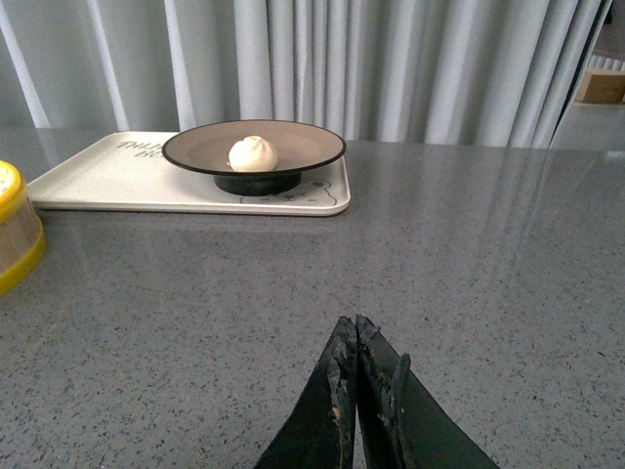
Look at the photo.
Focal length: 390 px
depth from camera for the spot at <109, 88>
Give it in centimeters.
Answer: ~67.0 centimeters.
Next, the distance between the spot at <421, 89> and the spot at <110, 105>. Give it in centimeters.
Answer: ~55.5 centimeters.
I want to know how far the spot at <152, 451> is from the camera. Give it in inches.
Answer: ~7.9 inches.
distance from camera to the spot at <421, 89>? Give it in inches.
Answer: ~26.6 inches.
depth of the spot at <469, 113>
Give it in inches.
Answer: ~27.4 inches.
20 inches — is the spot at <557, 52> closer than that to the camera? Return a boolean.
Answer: False
